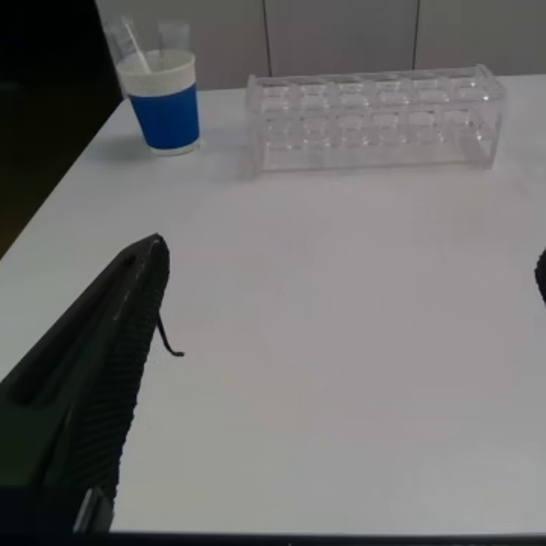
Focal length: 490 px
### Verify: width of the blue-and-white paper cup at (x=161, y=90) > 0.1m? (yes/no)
No.

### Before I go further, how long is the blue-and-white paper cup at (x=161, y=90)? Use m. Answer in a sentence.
Taking its longest dimension, the blue-and-white paper cup at (x=161, y=90) measures about 0.104m.

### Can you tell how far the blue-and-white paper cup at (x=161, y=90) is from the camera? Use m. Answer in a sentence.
The camera sees the blue-and-white paper cup at (x=161, y=90) at a depth of 0.481m.

